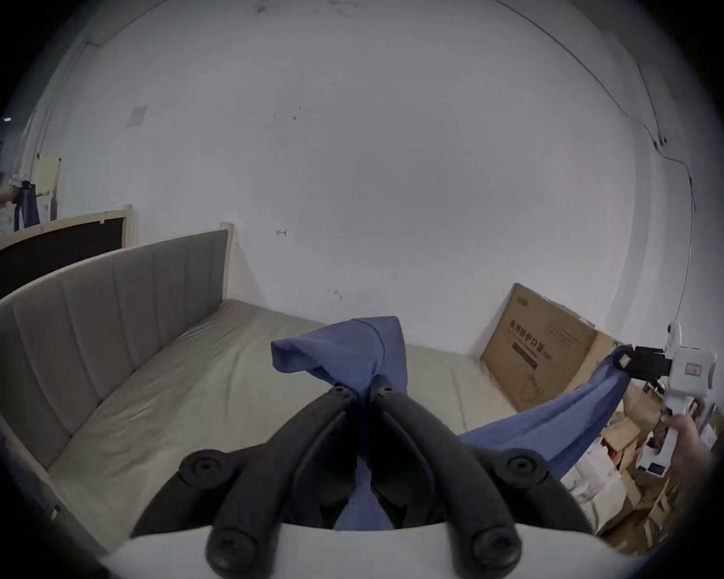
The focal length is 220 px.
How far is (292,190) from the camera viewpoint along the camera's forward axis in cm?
90.6

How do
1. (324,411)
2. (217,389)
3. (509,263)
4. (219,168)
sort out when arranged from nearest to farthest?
(324,411) → (217,389) → (219,168) → (509,263)

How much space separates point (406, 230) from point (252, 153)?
0.82 metres

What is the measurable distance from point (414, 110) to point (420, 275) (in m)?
0.80

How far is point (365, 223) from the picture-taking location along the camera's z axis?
0.96 m

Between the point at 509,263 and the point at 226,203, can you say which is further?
the point at 509,263

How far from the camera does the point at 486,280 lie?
1.06m

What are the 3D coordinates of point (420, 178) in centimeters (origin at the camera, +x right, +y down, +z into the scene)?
(26.5, -50.1, 89.6)

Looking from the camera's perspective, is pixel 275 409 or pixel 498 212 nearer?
pixel 275 409

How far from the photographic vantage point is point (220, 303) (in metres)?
0.97

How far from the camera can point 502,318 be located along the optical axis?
112.2 centimetres

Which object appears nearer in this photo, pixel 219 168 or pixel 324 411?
pixel 324 411

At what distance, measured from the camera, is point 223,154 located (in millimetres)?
822

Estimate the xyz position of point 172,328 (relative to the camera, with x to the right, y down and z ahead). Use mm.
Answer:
(-682, 142, 601)

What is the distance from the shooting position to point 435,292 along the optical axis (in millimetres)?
1073

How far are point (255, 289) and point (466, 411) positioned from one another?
1107mm

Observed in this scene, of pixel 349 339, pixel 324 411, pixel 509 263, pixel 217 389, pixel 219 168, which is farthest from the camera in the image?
pixel 509 263

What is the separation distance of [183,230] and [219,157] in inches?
17.34

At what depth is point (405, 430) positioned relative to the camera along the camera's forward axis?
0.07 m

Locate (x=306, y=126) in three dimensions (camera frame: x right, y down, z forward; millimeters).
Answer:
(-249, -734, 809)

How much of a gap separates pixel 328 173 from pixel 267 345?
0.77m

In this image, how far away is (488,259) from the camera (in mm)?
1022

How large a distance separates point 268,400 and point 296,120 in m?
1.12
